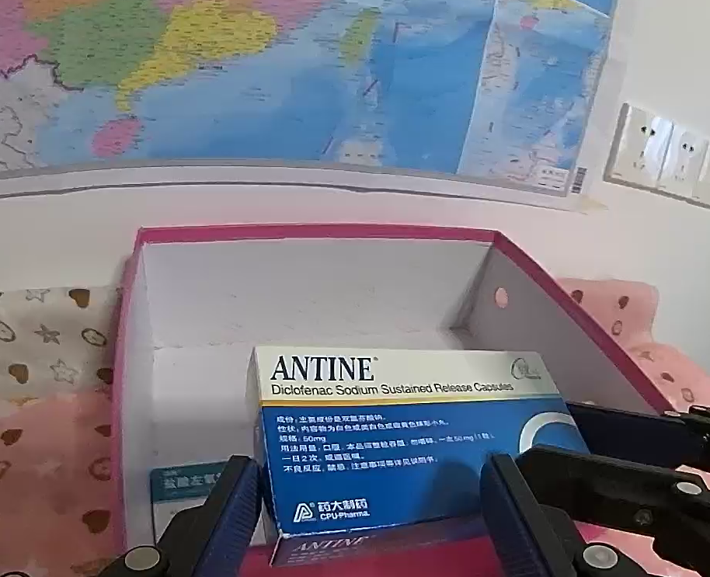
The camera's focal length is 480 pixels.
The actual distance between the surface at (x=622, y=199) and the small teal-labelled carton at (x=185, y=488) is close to 49.9 centimeters.
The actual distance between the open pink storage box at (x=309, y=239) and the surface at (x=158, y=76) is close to 16.5 centimeters.
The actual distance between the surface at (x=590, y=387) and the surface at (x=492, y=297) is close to 13.5 centimeters.
